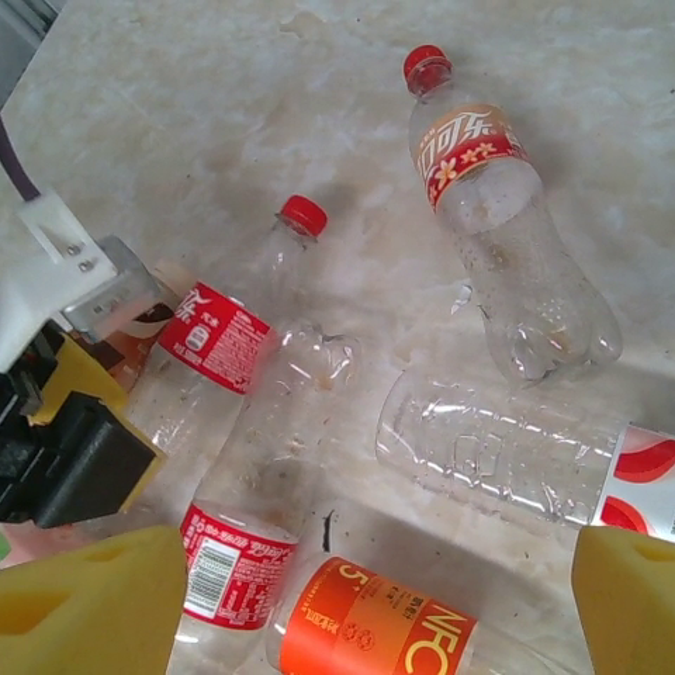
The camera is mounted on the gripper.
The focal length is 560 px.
Q: Tap the orange-labelled bottle located at (391, 632) on its right side, camera view. Does the orange-labelled bottle located at (391, 632) end up farther or closer, relative to the red-capped bottle located at (511, 224)?
A: Farther
Q: If the image gets a direction arrow showing which way the red-capped bottle located at (511, 224) must move to reach the gripper, does it point right or left?
A: Left
